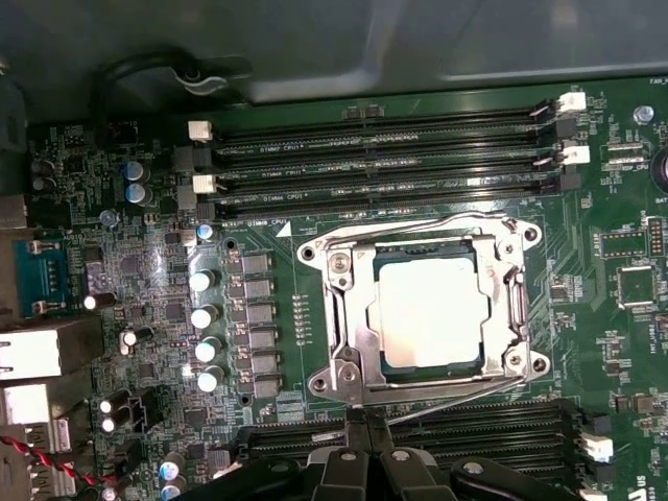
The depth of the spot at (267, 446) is one hundred seventy-one millimetres.
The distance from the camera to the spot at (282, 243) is one hundred seventy-three millimetres.
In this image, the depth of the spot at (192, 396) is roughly one hundred seventy-five millimetres.
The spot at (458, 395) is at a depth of one hundred seventy-four millimetres.
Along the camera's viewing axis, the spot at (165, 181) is one hundred seventy-one millimetres out.
